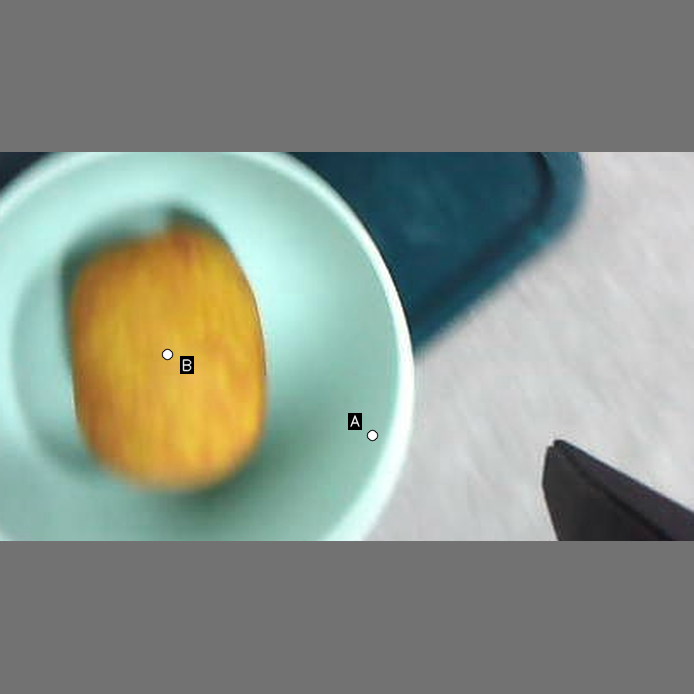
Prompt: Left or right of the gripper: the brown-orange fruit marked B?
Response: left

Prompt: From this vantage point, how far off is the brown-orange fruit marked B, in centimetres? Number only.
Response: 20.8

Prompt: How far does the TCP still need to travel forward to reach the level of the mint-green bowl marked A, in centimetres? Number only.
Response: 7.9

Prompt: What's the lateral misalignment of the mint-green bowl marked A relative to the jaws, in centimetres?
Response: 2.9 to the right

